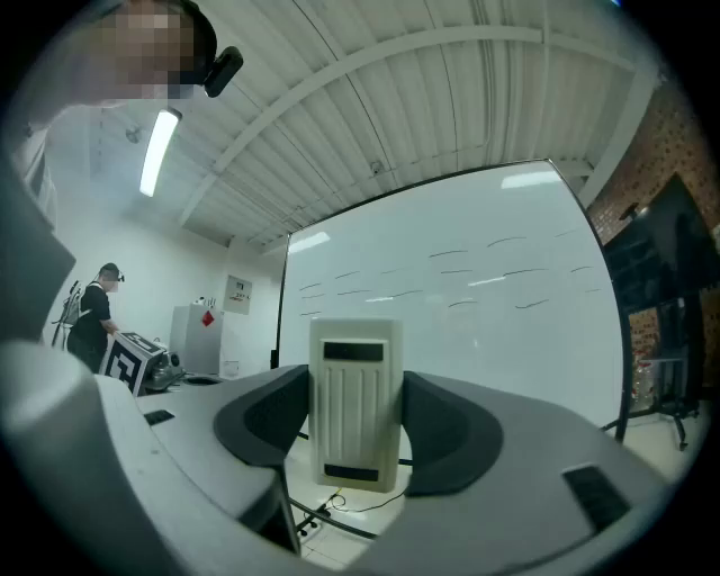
> What's the difference between how far pixel <349, 144> is and how far pixel <504, 343> is from the camera?
A: 2645 mm B: 575 mm C: 1591 mm D: 956 mm
D
> How much further from the lens than pixel <278, 338> is pixel <243, 192>?
A: 576 mm B: 1007 mm C: 330 mm
B
> Please report the distance between the lens and pixel <426, 258>.
A: 482 mm B: 293 mm C: 792 mm D: 179 mm
A
> Distance from pixel <405, 225> to pixel <278, 338>?
A: 666 mm B: 471 mm C: 942 mm D: 1334 mm
A
